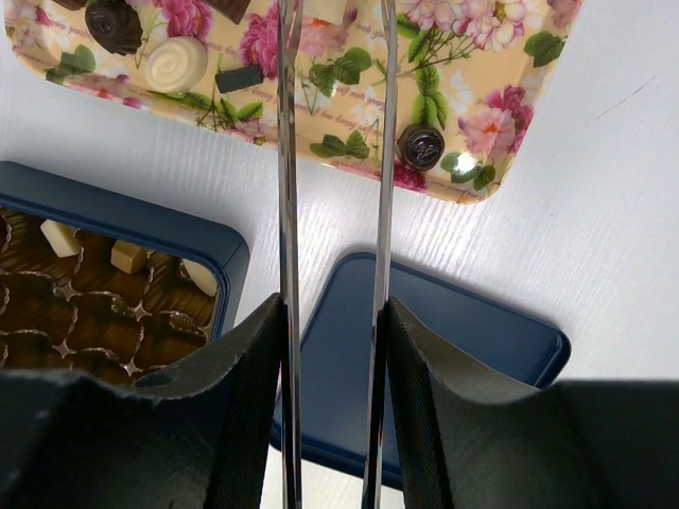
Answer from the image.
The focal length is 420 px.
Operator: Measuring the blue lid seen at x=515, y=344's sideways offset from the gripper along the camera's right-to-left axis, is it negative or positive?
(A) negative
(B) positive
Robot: (A)
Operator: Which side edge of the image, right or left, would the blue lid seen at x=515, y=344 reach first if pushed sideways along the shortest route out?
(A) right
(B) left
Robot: (A)
